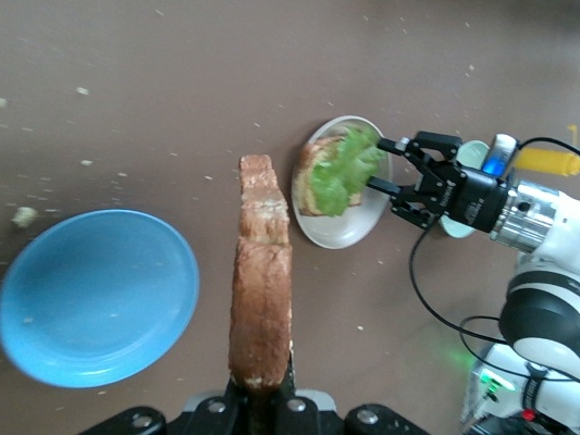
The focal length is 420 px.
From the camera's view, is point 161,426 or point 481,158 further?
point 481,158

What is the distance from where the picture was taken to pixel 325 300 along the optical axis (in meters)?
0.695

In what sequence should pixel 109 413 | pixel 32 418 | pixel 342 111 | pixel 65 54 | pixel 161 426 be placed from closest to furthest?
pixel 161 426, pixel 65 54, pixel 32 418, pixel 109 413, pixel 342 111

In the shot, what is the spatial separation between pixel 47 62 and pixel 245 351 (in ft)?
1.239

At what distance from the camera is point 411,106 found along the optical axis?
0.713 metres

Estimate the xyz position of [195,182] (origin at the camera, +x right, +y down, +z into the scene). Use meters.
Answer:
(-0.112, -0.042, 0.501)

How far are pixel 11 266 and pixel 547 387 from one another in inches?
46.52

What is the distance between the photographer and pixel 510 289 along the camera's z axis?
0.533 m

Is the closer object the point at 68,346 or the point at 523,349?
the point at 68,346

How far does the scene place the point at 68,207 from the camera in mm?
419

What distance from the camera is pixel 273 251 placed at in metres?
0.121

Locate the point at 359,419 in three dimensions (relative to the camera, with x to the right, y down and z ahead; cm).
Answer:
(1.8, 5.1, 10.7)

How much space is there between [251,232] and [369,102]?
0.569 metres

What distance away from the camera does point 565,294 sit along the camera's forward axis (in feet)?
1.580

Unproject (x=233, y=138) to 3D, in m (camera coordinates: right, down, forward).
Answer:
(-0.070, -0.097, 0.518)

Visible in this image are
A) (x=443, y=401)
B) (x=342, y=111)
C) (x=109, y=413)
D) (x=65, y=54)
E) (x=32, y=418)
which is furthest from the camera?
(x=443, y=401)

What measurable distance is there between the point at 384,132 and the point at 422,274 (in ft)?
1.090

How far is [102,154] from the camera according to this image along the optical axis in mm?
429

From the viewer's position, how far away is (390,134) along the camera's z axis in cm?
69.7

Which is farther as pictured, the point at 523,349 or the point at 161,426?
the point at 523,349

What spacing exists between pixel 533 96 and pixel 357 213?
0.631 metres

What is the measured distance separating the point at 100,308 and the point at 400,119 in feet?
1.751

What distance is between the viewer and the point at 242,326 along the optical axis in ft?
0.395
